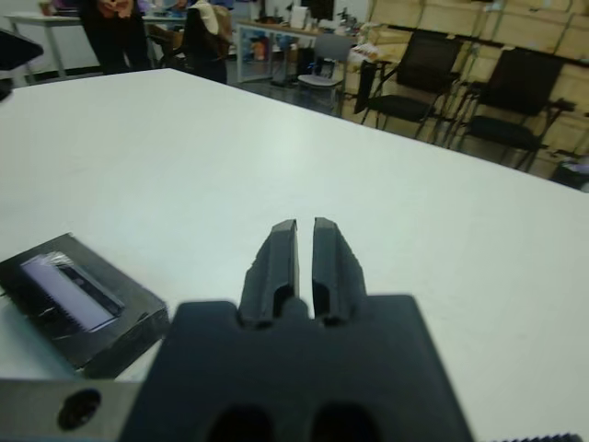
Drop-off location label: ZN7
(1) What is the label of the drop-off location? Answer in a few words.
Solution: ZN7
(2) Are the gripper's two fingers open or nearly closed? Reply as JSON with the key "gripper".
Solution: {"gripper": "nearly closed"}
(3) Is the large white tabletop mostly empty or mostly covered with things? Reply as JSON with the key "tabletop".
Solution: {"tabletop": "mostly empty"}
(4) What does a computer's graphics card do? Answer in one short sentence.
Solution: It produces the images that are shown on the screen.
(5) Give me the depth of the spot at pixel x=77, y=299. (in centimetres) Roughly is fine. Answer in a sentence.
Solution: That's 17 centimetres.
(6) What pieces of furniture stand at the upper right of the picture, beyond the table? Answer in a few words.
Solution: Two black chairs
